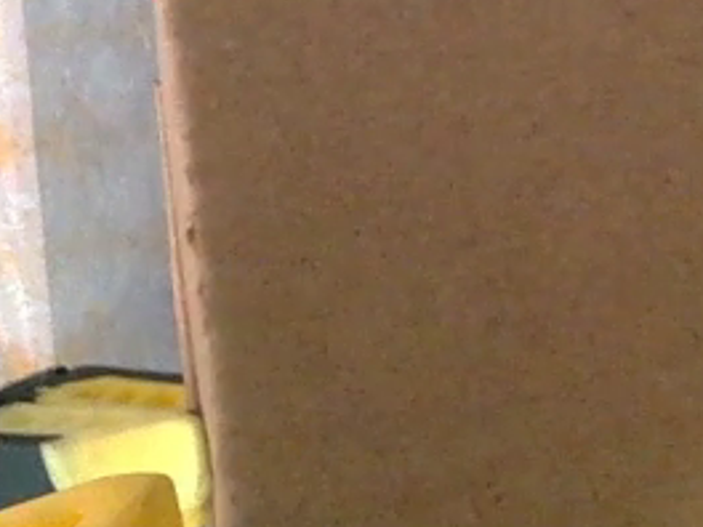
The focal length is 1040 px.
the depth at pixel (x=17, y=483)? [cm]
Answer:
Looks like 25.7cm.
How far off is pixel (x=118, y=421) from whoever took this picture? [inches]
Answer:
The camera is 10.3in from pixel (x=118, y=421).
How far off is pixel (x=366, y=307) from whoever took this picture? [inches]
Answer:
Somewhere near 2.7in.
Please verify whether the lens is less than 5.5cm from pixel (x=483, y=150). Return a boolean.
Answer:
false
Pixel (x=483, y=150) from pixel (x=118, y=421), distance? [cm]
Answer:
Estimated: 20.7cm.
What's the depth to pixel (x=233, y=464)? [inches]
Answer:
2.7in from the camera.
